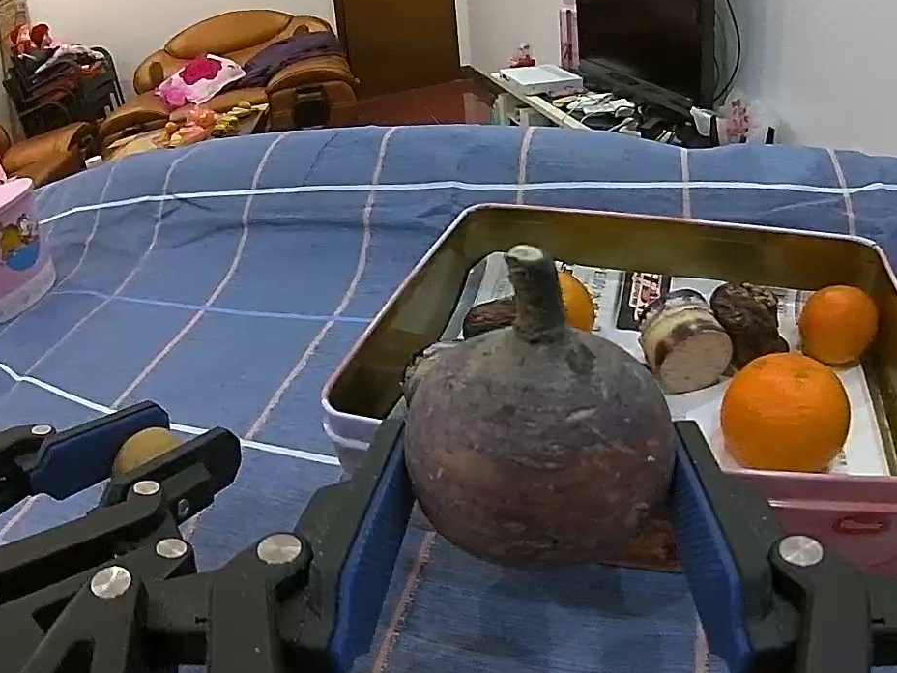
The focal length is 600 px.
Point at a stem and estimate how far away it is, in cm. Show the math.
Pixel: (537, 296)
Edges: (529, 245), (542, 340)
Size in pixels = sqrt((542 - 529)^2 + (340 - 245)^2) = 96 px
Real size: about 1.6 cm
Depth = focal length * real size / size in pixels = 600 * 1.6 / 96 = 10.0 cm
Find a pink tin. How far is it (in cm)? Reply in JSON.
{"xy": [867, 511], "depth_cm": 13.6}
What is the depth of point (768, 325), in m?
0.230
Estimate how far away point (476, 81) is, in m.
4.328
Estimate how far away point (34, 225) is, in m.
0.331
